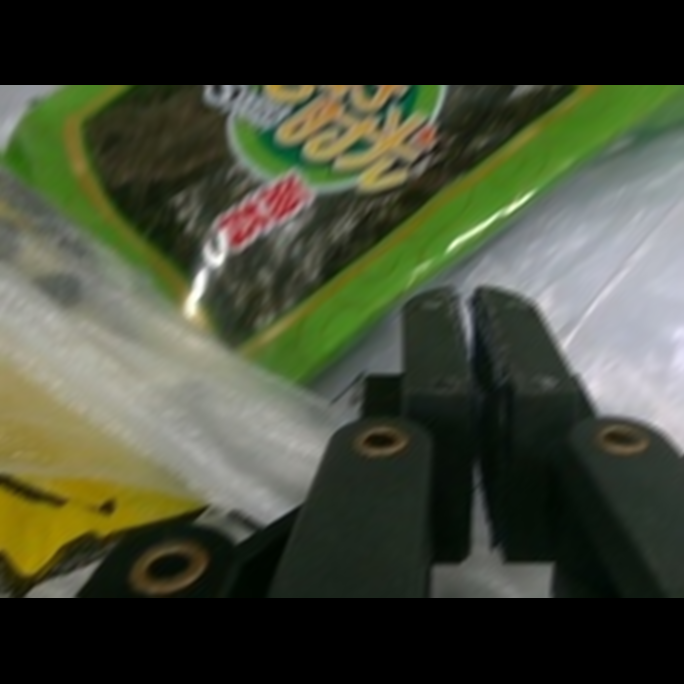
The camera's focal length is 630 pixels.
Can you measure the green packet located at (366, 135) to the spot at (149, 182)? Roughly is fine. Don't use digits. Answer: Five centimetres.
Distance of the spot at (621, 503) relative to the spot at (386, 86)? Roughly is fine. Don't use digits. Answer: Eleven centimetres.
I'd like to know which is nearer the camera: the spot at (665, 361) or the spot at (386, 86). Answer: The spot at (665, 361).
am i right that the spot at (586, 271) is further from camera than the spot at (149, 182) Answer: No.
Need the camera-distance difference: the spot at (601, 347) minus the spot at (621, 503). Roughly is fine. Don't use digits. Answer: Six centimetres.
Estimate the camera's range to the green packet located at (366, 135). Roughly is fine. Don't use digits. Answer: Thirteen centimetres.
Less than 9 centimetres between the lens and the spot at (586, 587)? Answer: Yes.
